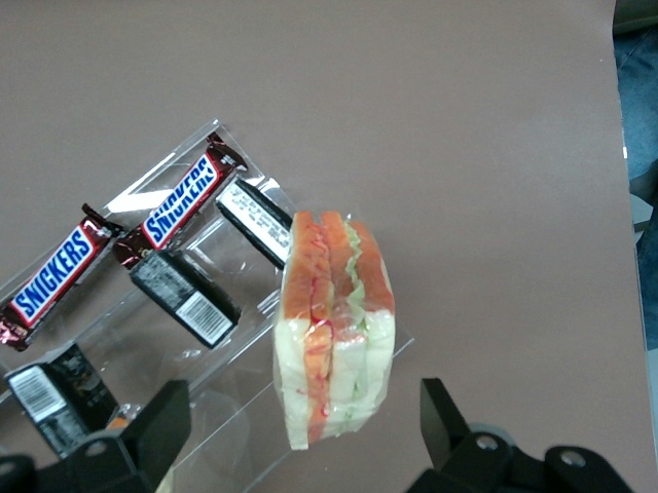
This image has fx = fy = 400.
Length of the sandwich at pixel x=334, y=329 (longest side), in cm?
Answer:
The longest measurement of the sandwich at pixel x=334, y=329 is around 13.4 centimetres.
